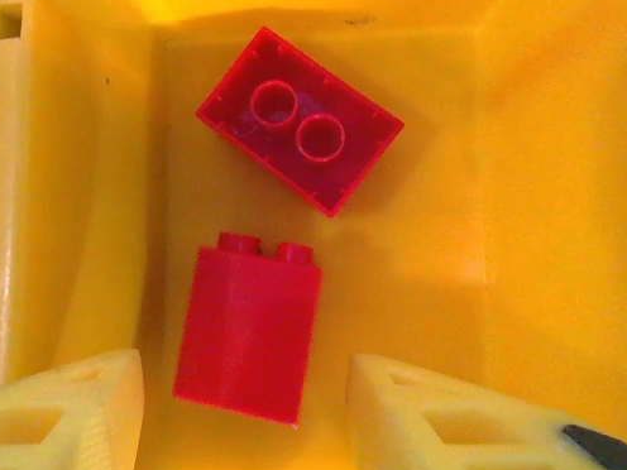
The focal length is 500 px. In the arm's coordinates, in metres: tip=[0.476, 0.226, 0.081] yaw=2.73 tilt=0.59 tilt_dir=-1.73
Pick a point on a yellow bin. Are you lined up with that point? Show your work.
Yellow bin: pixel (66, 195)
Spot straight below the gripper: (265, 349)
Error right in the image ≈ -0.037 m
Error up in the image ≈ 0.035 m
Image right, in the arm's axes = (cos(yaw), sin(yaw)) = (cos(2.73), sin(2.73)) = (-0.916, 0.400)
Image up, in the arm's axes = (-sin(yaw), cos(yaw)) = (-0.400, -0.916)
Move = error right × image right + error up × image up = -0.037 × (-0.916, 0.400) + 0.035 × (-0.400, -0.916) = (0.020, -0.047) m
Target = tip + move = (0.476, 0.226) + (0.020, -0.047) = (0.496, 0.179) m
Distance to move = √(0.020² + (-0.047)²) = 0.051 m
Lined up (within 0.02 m)? 0.051 ≥ 0.02, so no
